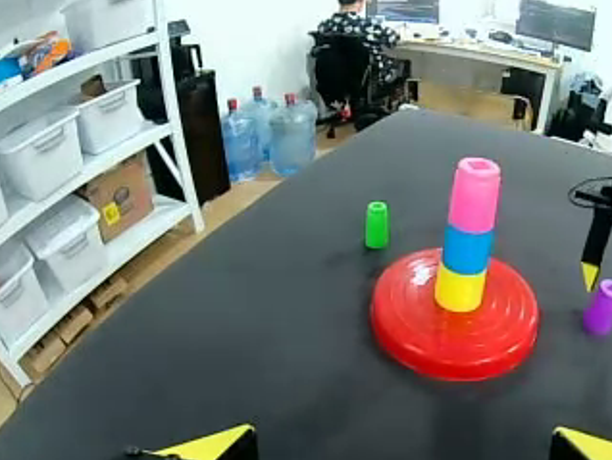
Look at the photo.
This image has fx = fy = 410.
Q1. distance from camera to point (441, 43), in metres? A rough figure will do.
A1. Point (441, 43) appears at a camera distance of 2.4 meters.

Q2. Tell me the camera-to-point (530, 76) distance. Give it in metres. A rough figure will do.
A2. Along the camera's viewing axis, point (530, 76) is 2.3 meters out.

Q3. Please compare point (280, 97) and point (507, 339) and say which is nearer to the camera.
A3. Out of point (280, 97) and point (507, 339), closest to the camera is point (507, 339).

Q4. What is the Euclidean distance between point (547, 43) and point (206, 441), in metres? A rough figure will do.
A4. The 3D distance between point (547, 43) and point (206, 441) comes to 3.2 meters.

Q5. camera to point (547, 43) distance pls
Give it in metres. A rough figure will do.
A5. Point (547, 43) appears at a camera distance of 2.4 meters.

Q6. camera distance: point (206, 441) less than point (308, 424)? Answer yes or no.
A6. Yes.

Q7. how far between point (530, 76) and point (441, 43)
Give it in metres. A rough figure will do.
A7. The direct distance between point (530, 76) and point (441, 43) works out to 0.6 meters.

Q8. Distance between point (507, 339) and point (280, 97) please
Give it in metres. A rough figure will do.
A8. Measured point to point, point (507, 339) and point (280, 97) are 2.8 meters apart.

